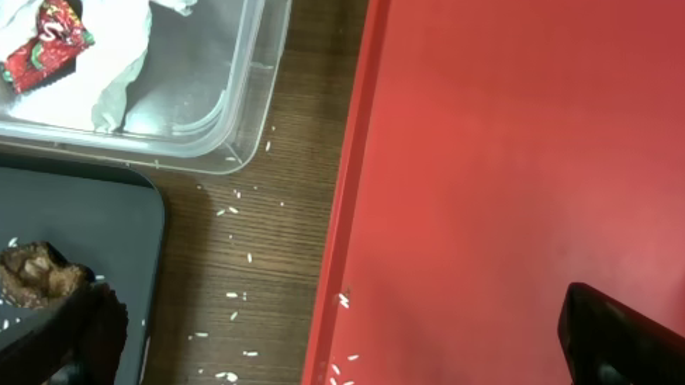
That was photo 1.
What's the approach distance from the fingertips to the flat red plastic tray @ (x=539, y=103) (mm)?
approx. 209 mm
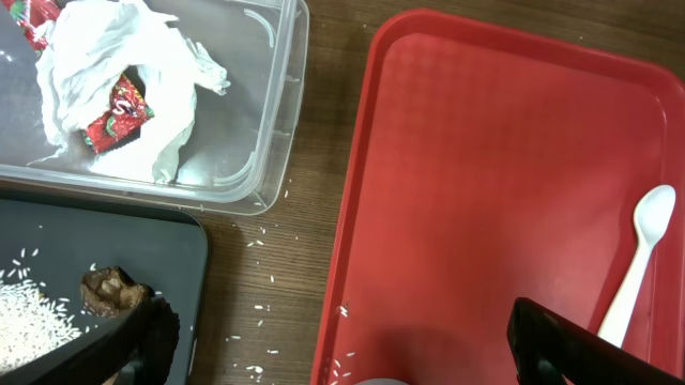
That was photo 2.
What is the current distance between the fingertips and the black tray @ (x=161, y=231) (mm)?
approx. 217 mm
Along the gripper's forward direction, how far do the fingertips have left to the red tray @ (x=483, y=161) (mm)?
approx. 210 mm
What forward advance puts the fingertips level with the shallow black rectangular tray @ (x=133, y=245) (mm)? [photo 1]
approx. 139 mm
